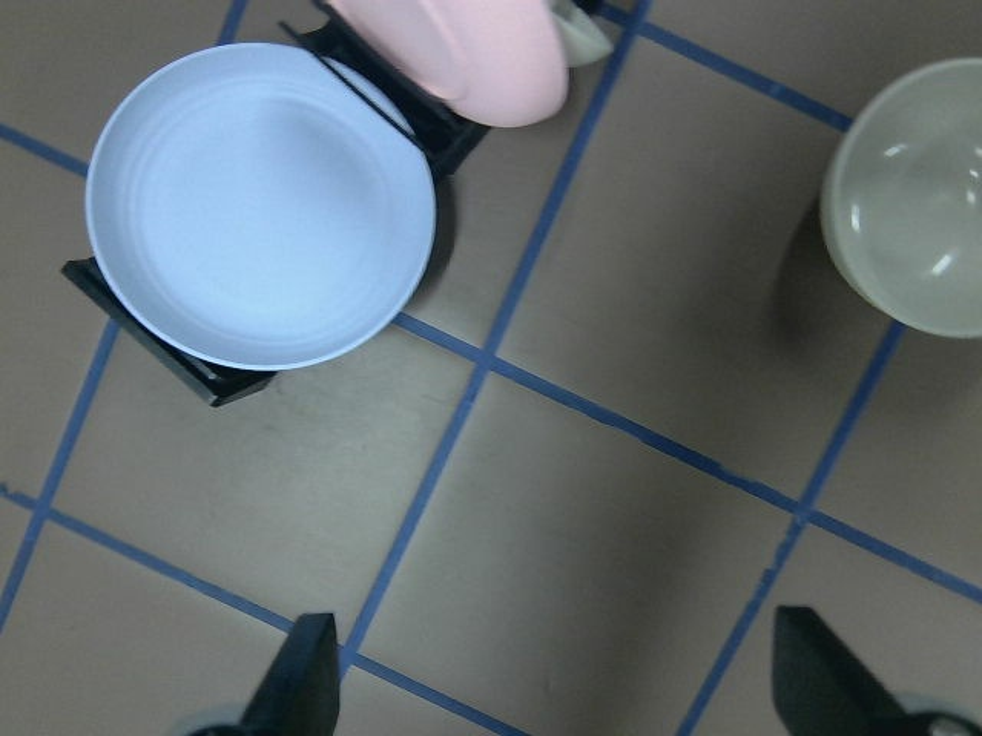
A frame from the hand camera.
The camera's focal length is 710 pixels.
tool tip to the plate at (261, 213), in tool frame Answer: Left by 16.4 cm, then up by 12.4 cm, then forward by 31.0 cm.
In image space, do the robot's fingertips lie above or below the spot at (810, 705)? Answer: Above.
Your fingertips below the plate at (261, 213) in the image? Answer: Yes.
